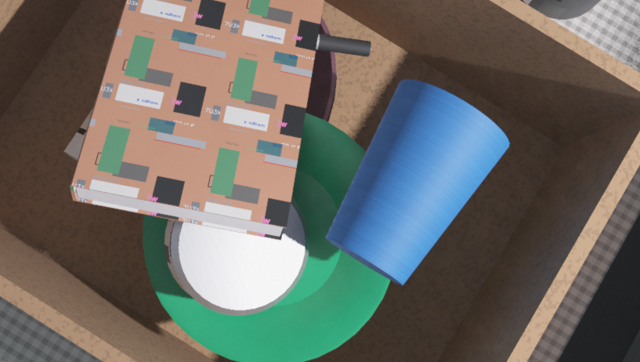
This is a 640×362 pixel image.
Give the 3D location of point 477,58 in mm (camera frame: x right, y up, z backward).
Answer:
(110, 86, -572)

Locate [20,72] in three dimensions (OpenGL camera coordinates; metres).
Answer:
(-0.225, 0.082, -0.615)

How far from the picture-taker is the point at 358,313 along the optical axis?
51.5 centimetres

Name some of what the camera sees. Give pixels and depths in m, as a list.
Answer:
- battery (343,45): 0.541 m
- cup (414,179): 0.449 m

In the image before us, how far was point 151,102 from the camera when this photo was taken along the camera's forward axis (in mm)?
473

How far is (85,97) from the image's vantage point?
2.077 feet

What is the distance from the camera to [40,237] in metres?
0.619

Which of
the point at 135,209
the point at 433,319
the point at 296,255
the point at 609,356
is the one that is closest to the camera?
the point at 135,209

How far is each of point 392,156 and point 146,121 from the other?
141mm

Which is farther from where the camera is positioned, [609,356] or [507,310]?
[609,356]

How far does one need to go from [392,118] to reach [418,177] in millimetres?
40

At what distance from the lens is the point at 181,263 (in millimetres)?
475

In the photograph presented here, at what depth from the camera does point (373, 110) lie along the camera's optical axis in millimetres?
638

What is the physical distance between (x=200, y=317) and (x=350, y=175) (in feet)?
0.439

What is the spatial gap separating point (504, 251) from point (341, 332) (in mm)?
169

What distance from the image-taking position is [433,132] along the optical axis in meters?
0.449

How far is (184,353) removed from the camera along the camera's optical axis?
564 mm

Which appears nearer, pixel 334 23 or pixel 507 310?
pixel 507 310
